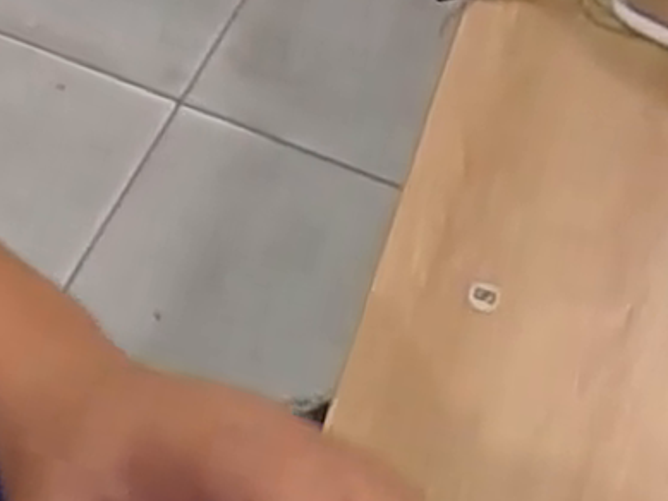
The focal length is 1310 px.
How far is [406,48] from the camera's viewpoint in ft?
4.68

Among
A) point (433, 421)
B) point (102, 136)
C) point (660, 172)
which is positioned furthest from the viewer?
point (102, 136)

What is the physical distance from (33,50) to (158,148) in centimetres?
19.0

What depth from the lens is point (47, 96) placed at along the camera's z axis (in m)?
1.42

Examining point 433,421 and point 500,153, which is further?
point 500,153

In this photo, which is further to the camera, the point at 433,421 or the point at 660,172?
the point at 660,172

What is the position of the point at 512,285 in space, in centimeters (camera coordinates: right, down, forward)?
(6.3, 1.2, 46.7)

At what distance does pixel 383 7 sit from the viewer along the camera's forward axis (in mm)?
1469

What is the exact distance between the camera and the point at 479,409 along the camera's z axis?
1.467ft

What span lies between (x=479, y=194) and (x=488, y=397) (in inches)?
3.11

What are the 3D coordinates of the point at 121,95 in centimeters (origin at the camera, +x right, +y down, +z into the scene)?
(-23.3, -17.0, 142.1)

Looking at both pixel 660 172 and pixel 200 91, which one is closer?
pixel 660 172

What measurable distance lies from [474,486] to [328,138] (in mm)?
972

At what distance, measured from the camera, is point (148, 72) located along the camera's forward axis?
1.43 m

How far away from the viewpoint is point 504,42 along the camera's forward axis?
1.698ft

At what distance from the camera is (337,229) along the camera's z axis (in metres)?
1.34

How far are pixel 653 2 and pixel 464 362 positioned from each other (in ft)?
0.57

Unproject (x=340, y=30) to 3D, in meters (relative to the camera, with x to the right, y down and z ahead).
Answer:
(0.008, -0.247, 1.452)

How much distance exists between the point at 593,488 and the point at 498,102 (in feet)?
0.50

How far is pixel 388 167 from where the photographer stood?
1.36m

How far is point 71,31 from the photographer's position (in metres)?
1.45

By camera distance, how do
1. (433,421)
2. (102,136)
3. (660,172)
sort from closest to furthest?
(433,421) → (660,172) → (102,136)

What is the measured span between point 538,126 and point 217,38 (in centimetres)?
99.0
